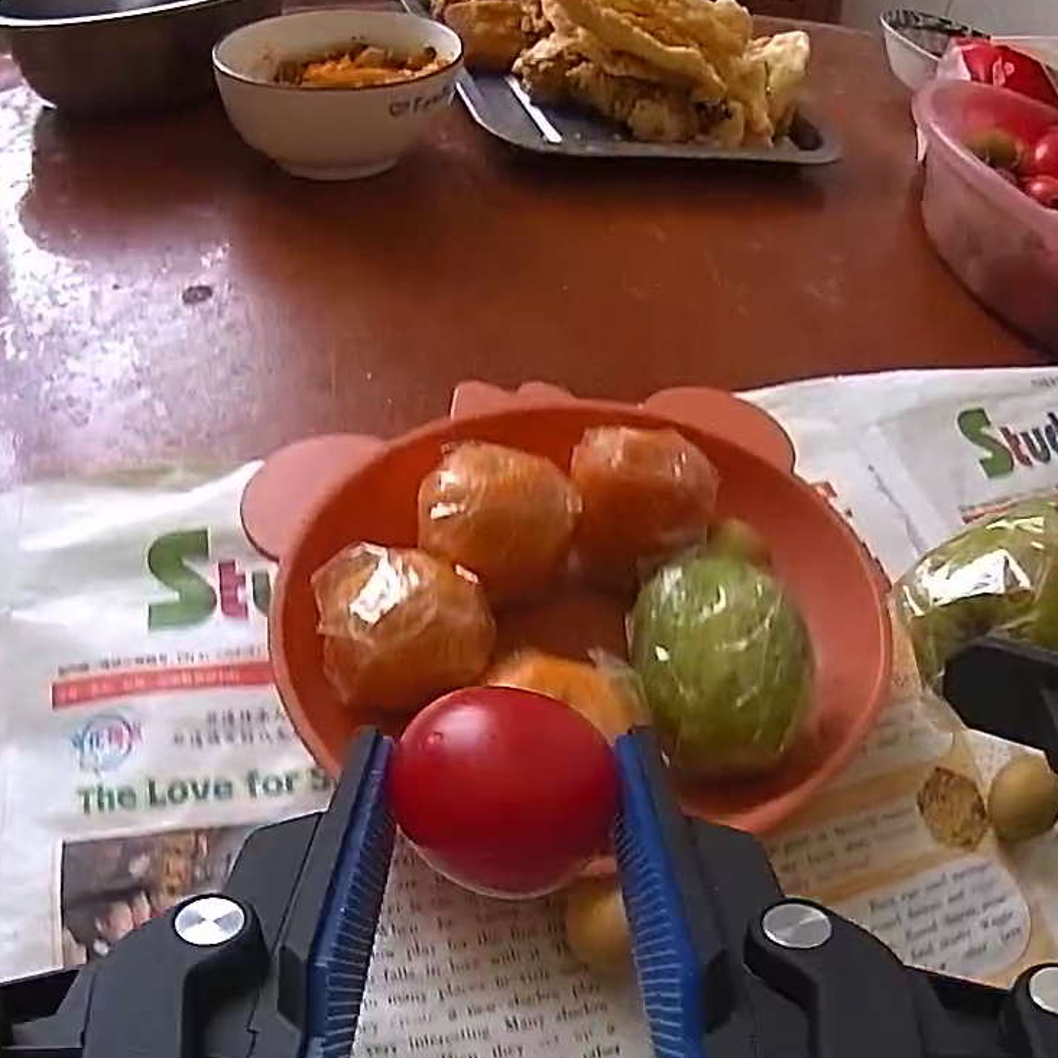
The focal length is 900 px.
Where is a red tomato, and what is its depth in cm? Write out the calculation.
Pixel: (502, 807)
Edge pixels: (504, 685), (504, 899)
Span in the image = 899 - 685 = 214 px
True span: about 2.8 cm
Depth = focal length * true span / span in the image = 900 * 2.8 / 214 = 11.8 cm
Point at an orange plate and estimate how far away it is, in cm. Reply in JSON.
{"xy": [847, 567], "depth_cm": 23.4}
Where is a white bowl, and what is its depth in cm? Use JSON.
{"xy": [341, 96], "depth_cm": 32.5}
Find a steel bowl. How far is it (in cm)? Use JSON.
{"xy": [143, 16], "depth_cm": 34.6}
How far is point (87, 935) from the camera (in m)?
0.172
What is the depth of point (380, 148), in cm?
36.2
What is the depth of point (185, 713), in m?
0.209
